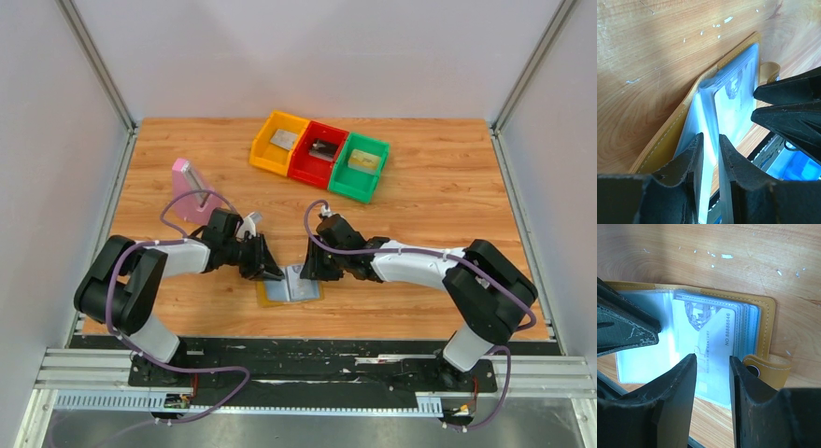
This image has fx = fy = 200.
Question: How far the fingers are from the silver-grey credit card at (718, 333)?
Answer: roughly 1.9 cm

